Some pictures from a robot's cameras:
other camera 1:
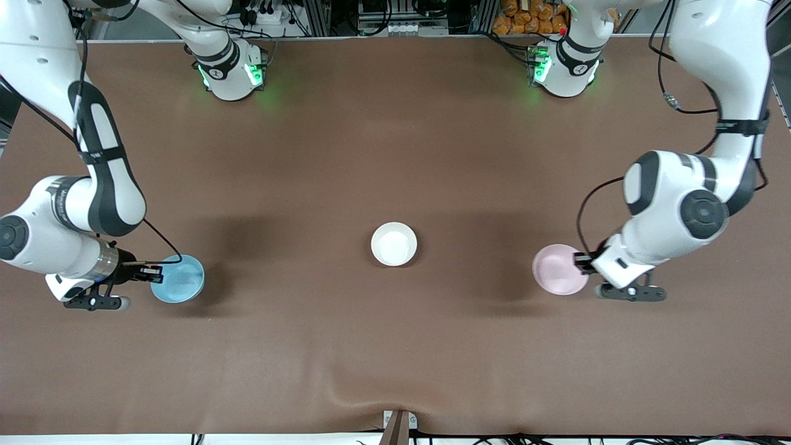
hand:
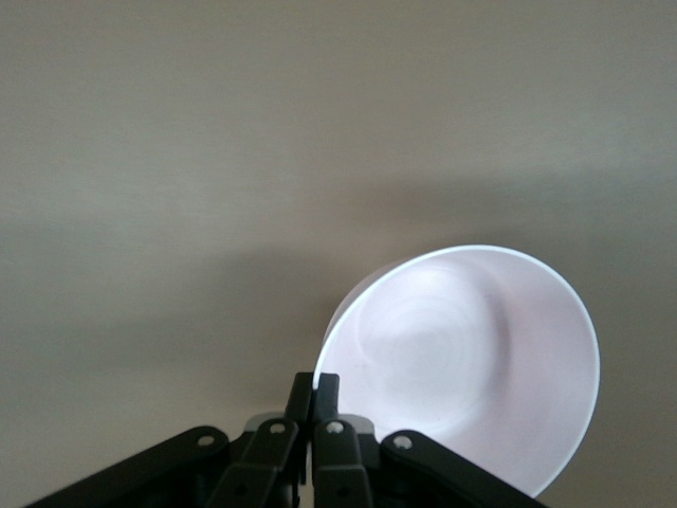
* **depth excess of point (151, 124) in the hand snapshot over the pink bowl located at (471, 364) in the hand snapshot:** 8.6 cm
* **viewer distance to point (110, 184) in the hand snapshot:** 29.3 cm
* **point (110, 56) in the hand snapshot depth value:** 28.2 cm
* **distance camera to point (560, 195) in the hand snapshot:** 30.5 cm
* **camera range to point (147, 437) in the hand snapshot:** 31.7 cm
